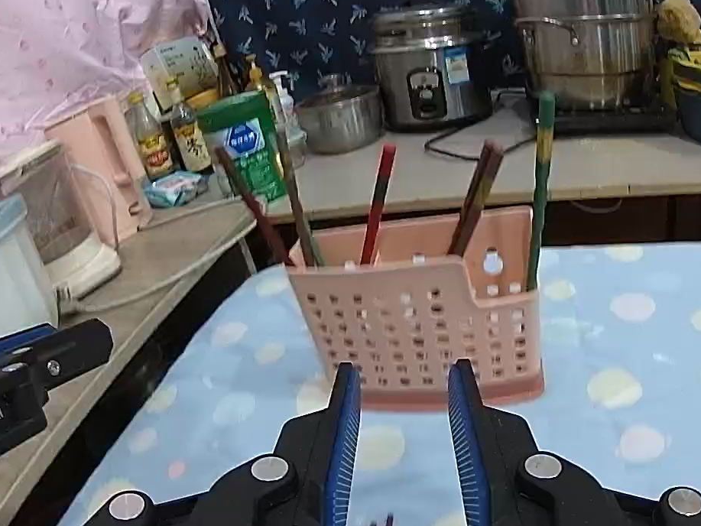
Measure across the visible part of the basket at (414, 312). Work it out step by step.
Actual size ≈ 17.9 cm
Opposite edges: (309, 328), (537, 301)
Apparent size = √((537 − 309)² + (328 − 301)²) = 230 px
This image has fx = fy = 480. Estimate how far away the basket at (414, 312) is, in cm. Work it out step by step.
Depth = focal length × actual size ÷ apparent size = 480 × 17.9 ÷ 230 = 37.4 cm
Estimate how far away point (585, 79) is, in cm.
75.3
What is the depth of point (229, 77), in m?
1.100
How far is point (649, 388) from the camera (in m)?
0.351
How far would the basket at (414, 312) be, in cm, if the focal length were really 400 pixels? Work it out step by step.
Depth = focal length × actual size ÷ apparent size = 400 × 17.9 ÷ 230 = 31.1 cm
